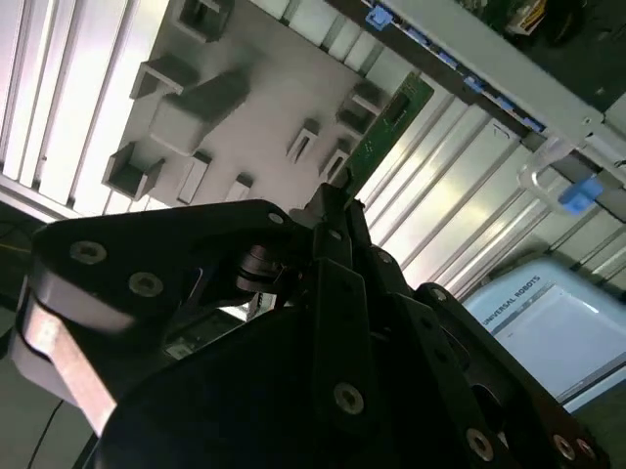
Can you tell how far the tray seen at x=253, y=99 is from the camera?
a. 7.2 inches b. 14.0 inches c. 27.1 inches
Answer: b. 14.0 inches
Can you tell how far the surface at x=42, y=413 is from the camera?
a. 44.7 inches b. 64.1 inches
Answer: b. 64.1 inches
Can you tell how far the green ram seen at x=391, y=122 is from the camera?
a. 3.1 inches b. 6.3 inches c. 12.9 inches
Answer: b. 6.3 inches
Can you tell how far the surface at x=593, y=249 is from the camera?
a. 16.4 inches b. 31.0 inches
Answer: a. 16.4 inches
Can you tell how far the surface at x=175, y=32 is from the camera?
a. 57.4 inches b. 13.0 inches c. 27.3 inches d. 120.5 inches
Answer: b. 13.0 inches
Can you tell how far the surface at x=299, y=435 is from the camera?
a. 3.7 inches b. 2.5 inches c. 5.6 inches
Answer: b. 2.5 inches
